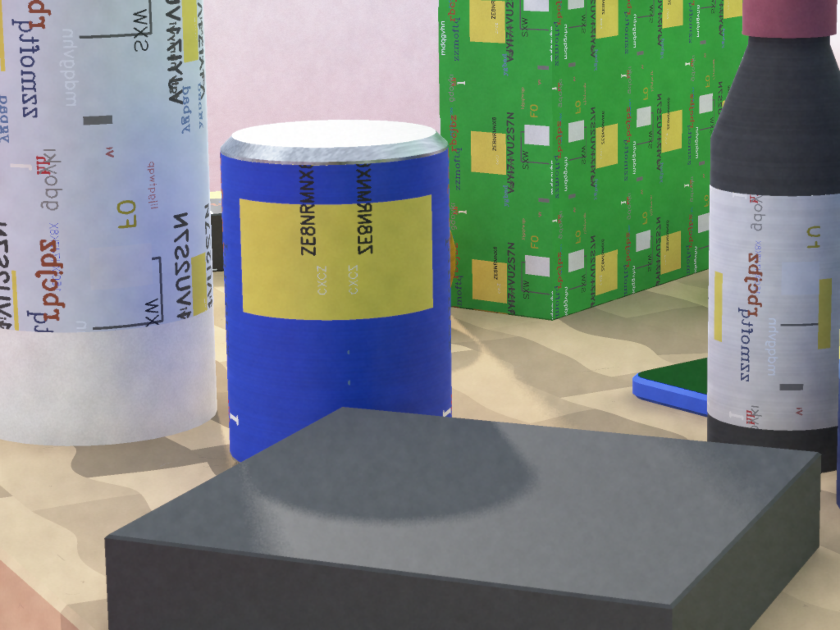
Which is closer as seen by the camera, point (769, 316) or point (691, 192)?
point (769, 316)

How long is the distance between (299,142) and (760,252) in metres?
0.150

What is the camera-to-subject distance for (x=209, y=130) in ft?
14.503

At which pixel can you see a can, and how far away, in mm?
(334, 274), 717 mm

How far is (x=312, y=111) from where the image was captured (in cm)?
466.7

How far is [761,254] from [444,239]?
0.101m

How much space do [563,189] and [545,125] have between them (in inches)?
1.15

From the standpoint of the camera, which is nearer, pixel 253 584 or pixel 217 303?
pixel 253 584

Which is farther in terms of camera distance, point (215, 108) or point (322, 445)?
point (215, 108)

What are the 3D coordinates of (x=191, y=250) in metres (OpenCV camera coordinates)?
(-0.080, -0.022, 0.801)

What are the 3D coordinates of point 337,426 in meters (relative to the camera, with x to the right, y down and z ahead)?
(-0.025, 0.034, 0.696)

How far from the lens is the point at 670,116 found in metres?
1.037

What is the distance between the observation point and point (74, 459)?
77.4 cm

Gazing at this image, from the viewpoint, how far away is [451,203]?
3.270 feet

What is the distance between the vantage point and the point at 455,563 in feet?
1.857

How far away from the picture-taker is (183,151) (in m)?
0.791

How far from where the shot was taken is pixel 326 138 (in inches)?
28.85

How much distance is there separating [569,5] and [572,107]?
43mm
